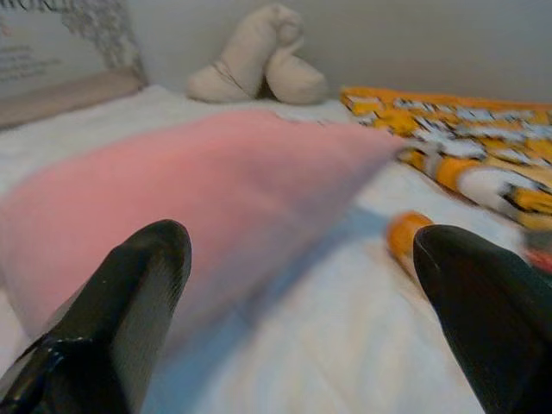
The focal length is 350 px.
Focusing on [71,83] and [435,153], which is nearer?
[435,153]

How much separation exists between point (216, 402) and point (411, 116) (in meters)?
0.826

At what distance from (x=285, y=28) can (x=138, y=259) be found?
1.138 meters

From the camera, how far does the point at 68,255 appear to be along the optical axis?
19.0 cm

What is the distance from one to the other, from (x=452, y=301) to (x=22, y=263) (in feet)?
0.736

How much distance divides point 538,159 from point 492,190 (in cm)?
29.0

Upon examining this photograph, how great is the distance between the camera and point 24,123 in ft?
2.605

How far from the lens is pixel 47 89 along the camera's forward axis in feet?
2.935

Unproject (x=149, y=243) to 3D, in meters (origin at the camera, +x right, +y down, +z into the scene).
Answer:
(-0.030, 0.009, 0.082)

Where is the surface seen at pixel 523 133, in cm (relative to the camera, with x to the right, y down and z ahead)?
(60.2, -17.1, 84.5)

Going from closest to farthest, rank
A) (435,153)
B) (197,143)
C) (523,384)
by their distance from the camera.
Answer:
(523,384)
(197,143)
(435,153)

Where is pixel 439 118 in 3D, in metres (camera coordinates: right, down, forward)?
(0.454, -0.237, 0.970)

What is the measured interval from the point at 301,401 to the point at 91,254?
16.7 cm

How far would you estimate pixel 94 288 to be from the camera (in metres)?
0.065

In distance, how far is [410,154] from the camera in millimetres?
642

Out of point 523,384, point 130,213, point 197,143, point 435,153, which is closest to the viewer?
point 523,384

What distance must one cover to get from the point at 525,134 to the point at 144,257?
3.309 ft

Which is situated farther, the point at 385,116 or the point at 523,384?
the point at 385,116

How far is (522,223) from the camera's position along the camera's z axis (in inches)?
17.48

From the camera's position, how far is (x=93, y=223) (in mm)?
207

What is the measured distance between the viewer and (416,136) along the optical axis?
0.665 metres

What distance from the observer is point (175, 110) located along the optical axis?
3.036ft
